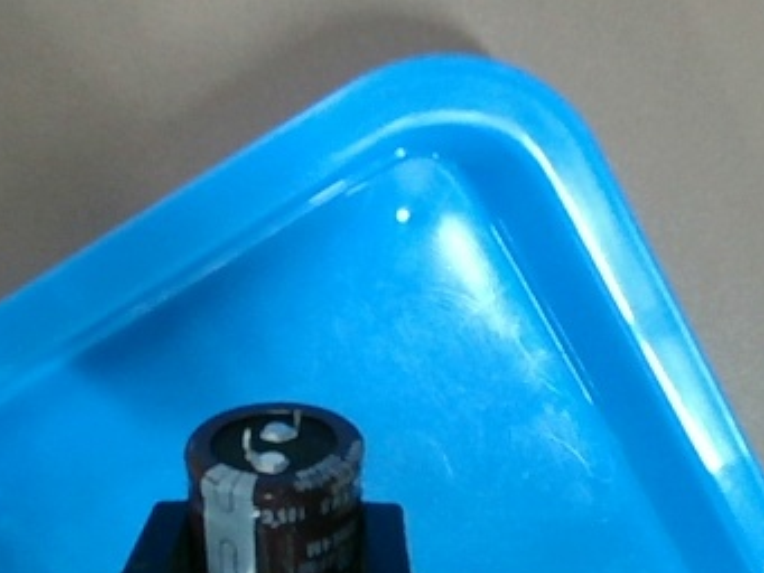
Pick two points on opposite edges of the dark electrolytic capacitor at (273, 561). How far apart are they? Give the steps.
Real size: about 2.7 cm
Edge pixels: (196, 561), (359, 561)
Size in pixels = 359 - 196 = 163 px
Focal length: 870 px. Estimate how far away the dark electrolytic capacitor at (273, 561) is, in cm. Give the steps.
Depth = focal length * real size / size in pixels = 870 * 2.7 / 163 = 14.4 cm
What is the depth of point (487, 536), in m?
0.23
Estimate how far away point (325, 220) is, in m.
0.20
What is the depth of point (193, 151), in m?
0.20
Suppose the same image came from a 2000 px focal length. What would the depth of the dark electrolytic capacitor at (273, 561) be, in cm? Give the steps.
Depth = focal length * real size / size in pixels = 2000 * 2.7 / 163 = 33.1 cm
